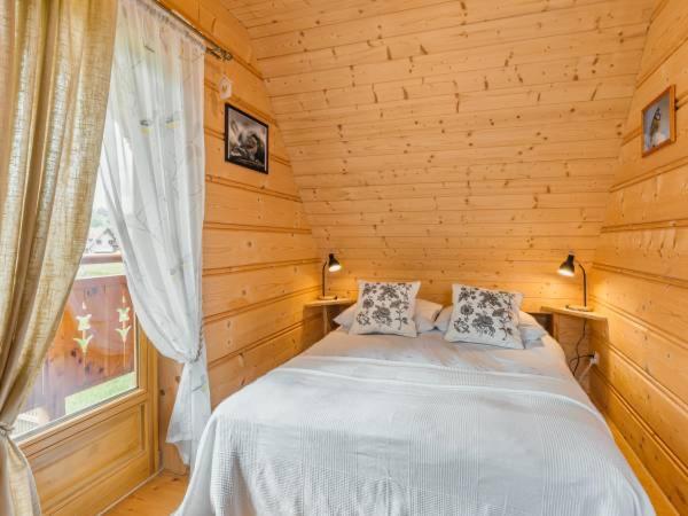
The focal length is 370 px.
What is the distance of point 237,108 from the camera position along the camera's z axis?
7.30 ft

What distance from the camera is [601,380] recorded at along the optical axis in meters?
2.66

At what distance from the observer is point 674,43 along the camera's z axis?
164 centimetres

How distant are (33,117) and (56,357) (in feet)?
3.04

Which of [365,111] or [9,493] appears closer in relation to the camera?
[9,493]

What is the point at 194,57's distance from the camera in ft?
5.78

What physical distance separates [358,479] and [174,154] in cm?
150

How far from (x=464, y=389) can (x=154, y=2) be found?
206 centimetres

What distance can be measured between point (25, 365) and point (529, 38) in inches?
101

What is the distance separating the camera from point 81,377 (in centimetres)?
158

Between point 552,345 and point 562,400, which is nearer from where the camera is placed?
point 562,400

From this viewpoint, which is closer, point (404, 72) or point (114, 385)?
point (114, 385)

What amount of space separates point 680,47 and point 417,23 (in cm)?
118

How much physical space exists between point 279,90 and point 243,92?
12.1 inches

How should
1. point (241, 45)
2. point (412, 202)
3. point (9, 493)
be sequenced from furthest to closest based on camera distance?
point (412, 202) → point (241, 45) → point (9, 493)

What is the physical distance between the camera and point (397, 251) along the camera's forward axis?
3248 mm

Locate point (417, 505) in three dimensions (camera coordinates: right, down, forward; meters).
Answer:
(0.24, 0.82, 1.24)

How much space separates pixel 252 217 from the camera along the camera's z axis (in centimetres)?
240

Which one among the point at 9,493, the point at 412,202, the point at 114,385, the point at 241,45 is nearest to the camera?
the point at 9,493

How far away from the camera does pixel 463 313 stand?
101 inches

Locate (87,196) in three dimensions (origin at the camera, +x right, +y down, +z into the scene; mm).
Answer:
(-804, -192, 1174)

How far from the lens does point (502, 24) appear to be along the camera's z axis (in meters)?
1.95

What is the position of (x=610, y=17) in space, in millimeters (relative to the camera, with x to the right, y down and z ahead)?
(1308, -1178, 1836)
